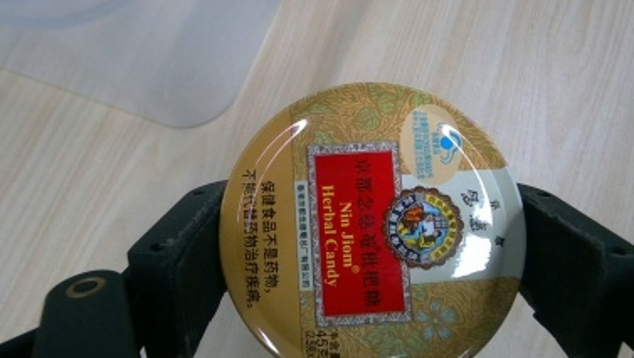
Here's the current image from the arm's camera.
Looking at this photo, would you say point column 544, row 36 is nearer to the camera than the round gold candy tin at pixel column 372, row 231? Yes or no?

no

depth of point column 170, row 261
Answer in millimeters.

65 millimeters.

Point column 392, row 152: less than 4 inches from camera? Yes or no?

yes

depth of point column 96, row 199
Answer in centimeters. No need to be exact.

18 centimeters.

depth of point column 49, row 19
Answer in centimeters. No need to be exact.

It's 21 centimeters away.

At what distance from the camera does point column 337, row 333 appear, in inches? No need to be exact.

Somewhere near 3 inches.

